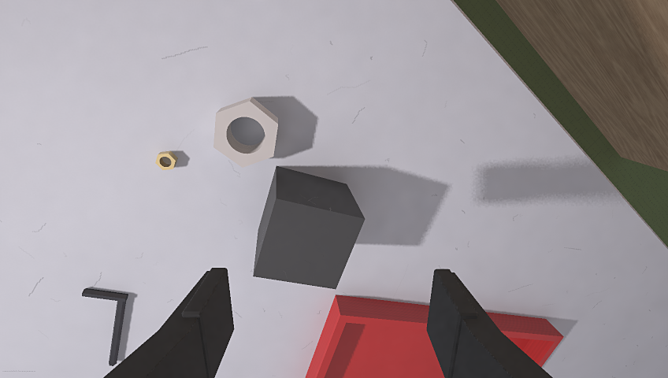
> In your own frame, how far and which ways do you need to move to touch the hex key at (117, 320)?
Shift 5.9 inches left, 3.4 inches down and 3.5 inches forward.
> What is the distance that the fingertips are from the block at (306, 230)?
2.4 inches from the fingertips.
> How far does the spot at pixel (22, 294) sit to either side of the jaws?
Roughly 7.9 inches left for the spot at pixel (22, 294).
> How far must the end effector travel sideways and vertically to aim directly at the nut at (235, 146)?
It needs 2.1 inches left and 1.4 inches up.
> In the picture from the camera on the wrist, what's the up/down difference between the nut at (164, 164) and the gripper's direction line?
Offset is 1.0 inches up.
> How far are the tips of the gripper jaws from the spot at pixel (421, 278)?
That's about 6.7 inches.
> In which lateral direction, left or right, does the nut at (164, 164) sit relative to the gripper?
Looks like left.
